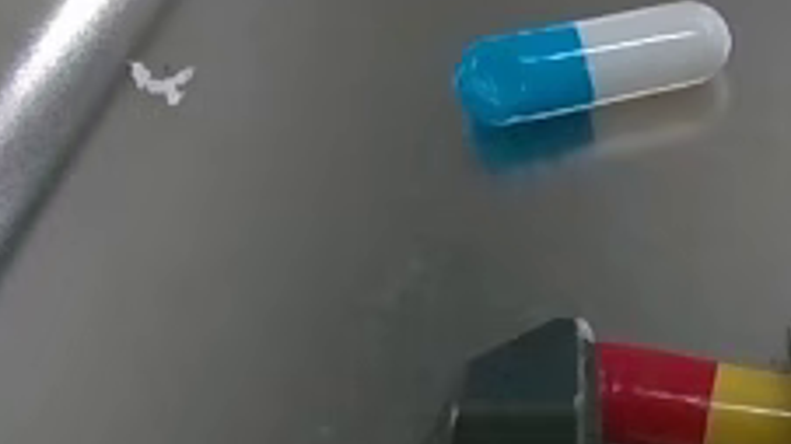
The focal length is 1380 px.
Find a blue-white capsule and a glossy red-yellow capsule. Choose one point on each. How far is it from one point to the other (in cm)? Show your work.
Blue-white capsule: at (579, 64), depth ≈ 11.2 cm
Glossy red-yellow capsule: at (687, 414), depth ≈ 9.9 cm
Difference in the image plane ≈ 2.8 cm
Depth difference = 11.2 − 9.9 = 1.3 cm
Distance = √(difference in the image plane² + depth difference²) = √(2.8² + 1.3²) = 3.1 cm
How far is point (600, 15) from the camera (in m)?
0.119
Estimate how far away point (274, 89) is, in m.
0.116
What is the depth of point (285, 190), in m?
0.111
